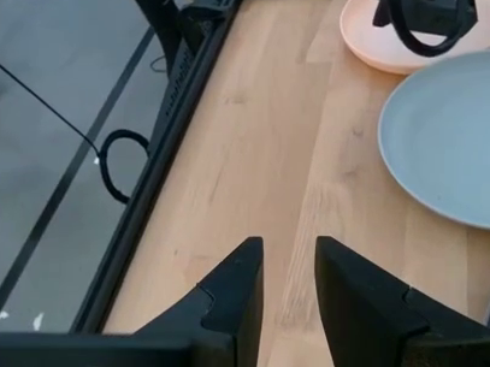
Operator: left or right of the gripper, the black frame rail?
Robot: left
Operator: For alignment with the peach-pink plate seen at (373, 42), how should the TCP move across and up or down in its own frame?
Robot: 130mm right / 66mm up
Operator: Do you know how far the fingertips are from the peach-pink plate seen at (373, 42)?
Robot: 424mm
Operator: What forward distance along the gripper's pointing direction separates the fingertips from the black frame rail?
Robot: 206mm
